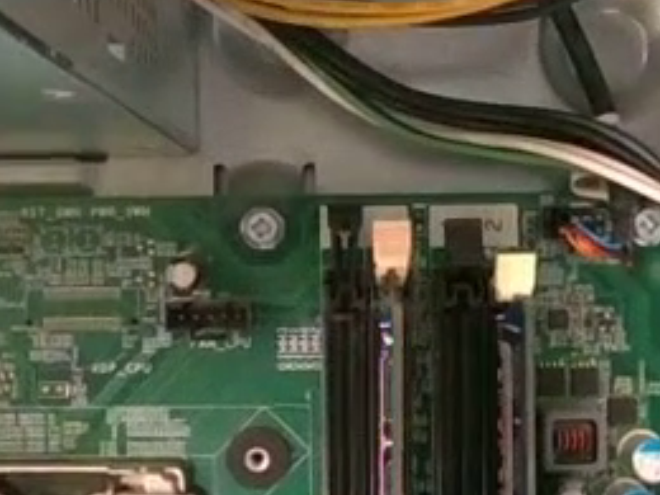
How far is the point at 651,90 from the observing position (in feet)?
0.66

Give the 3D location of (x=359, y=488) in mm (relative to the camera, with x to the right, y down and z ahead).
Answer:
(5, 41, 170)

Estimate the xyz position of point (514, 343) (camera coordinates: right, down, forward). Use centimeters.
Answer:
(3.2, 1.7, 17.3)

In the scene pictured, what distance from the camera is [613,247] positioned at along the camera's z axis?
0.575 feet

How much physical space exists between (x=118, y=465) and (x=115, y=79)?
0.09m

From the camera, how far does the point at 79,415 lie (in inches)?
7.46

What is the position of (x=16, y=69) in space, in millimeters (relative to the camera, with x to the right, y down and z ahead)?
(-33, -19, 107)

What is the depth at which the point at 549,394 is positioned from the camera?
0.19 m

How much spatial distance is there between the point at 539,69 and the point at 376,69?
3.3cm

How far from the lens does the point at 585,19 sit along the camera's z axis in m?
0.20

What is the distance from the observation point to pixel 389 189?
0.20 m

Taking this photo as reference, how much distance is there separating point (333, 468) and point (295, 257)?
40mm

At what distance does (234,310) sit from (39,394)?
40 millimetres

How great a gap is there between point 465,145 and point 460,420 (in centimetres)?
5.0

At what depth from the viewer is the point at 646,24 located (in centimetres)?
20.1

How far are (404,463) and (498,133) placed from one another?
6.3 cm

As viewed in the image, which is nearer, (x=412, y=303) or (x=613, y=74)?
(x=412, y=303)

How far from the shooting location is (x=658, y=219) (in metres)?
0.19

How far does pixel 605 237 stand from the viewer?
7.30 inches
